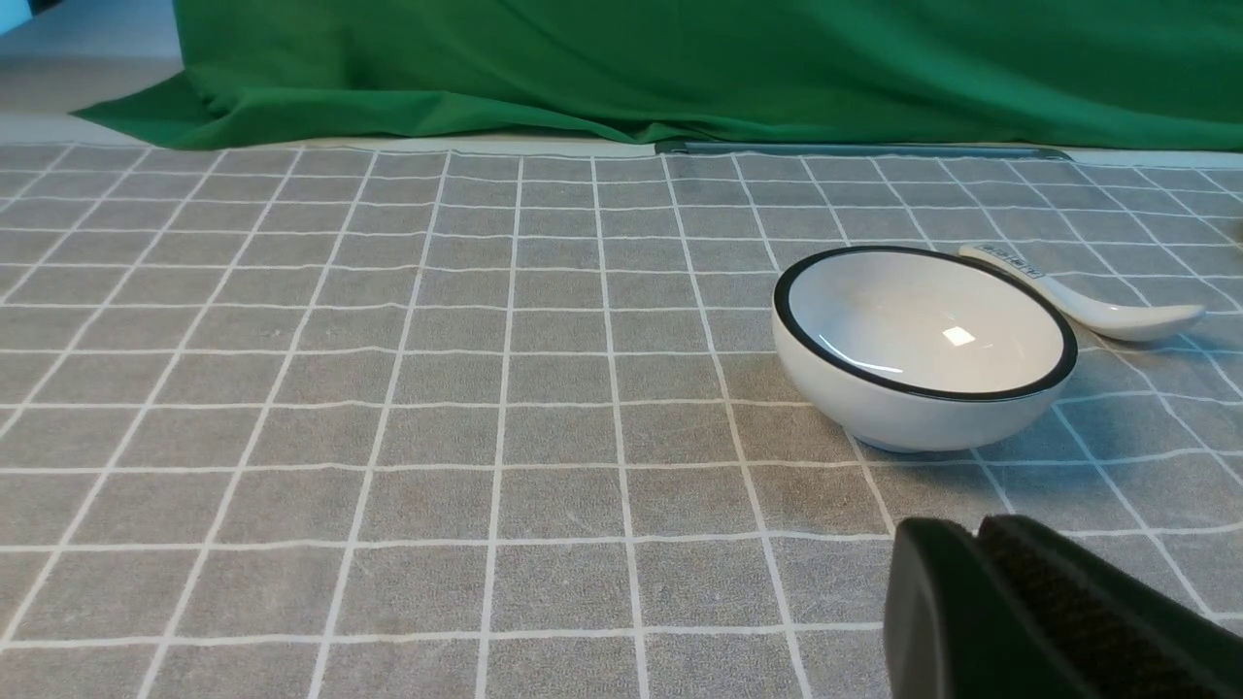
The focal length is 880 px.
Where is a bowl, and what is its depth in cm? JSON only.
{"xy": [929, 352], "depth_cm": 38.0}
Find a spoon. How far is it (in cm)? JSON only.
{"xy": [1137, 323], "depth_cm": 41.7}
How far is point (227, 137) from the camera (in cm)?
58.1
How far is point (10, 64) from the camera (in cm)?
68.5
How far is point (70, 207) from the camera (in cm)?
50.8
